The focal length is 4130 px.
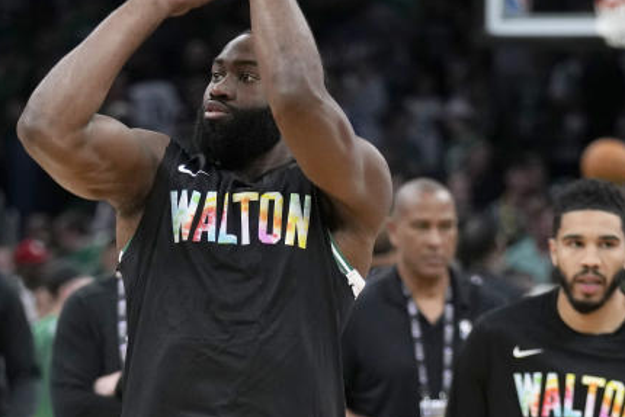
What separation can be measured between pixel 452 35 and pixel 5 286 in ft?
80.6

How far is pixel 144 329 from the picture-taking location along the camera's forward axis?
9.22 m

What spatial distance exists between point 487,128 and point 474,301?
22975mm

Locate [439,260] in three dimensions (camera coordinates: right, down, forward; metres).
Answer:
(0.44, 0.18, 14.26)

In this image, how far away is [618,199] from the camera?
39.1 feet

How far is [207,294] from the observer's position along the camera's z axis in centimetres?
909

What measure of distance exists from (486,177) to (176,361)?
84.4 ft

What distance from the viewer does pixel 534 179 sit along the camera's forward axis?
1284 inches

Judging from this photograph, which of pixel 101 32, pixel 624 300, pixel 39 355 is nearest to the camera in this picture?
pixel 101 32

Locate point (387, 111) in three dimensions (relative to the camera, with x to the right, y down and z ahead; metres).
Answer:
(0.68, -0.88, 37.53)

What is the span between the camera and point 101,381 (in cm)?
1424

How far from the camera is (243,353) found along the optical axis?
8.98m

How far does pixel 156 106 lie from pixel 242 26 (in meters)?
3.52

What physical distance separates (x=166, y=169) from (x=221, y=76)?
26 centimetres

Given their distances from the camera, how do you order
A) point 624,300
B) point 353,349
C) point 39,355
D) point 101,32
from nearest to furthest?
1. point 101,32
2. point 624,300
3. point 353,349
4. point 39,355

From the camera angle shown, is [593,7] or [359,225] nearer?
[359,225]

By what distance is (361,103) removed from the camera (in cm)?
3740

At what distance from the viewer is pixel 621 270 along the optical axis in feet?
38.5

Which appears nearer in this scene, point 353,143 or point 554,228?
point 353,143

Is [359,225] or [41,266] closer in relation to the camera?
[359,225]

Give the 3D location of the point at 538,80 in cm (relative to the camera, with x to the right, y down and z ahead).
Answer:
(208, -118, 3811)

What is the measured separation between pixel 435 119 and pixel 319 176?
91.6 feet

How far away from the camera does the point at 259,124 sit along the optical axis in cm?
943
